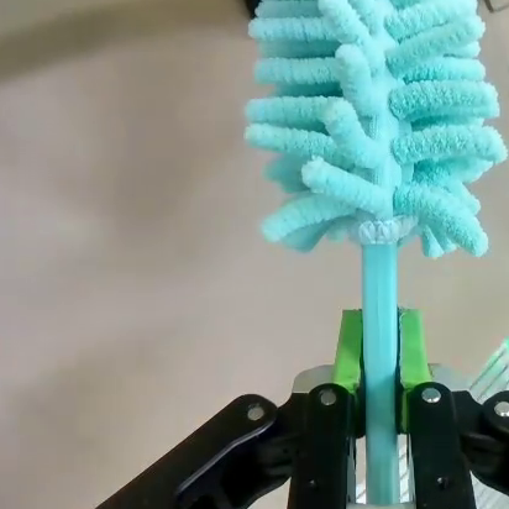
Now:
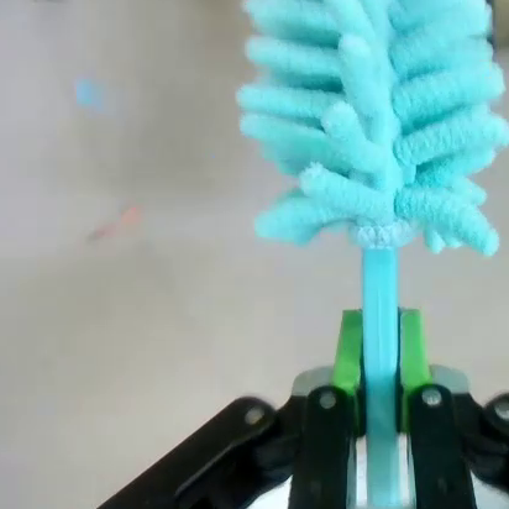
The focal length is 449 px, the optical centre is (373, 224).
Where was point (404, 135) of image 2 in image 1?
moved
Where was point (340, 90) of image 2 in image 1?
moved
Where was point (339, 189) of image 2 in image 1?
moved
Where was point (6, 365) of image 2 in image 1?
out of view
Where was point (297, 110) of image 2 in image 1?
moved
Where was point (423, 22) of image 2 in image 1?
moved
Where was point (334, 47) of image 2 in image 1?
moved
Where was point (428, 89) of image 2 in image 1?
moved
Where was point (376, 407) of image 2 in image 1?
moved
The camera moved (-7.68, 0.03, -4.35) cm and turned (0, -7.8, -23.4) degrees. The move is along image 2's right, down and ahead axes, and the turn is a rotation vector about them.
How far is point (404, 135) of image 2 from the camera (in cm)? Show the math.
Same point in image 1: it moved, so can't triangulate
Estimated depth ≈ 11.2 cm
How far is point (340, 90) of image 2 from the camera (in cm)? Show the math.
Same point in image 1: it moved, so can't triangulate
Estimated depth ≈ 10.7 cm
